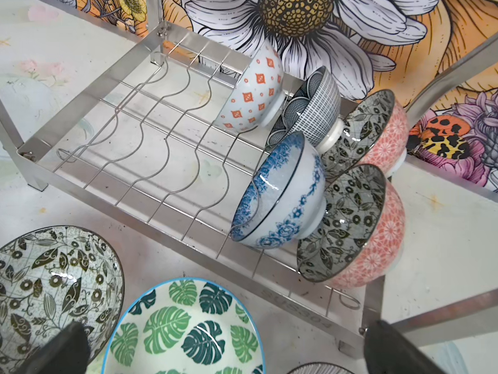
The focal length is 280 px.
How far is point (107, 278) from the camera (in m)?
0.264
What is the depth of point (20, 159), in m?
0.281
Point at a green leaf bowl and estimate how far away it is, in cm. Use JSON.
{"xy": [185, 345], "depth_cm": 26.0}
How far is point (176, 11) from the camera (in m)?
0.481
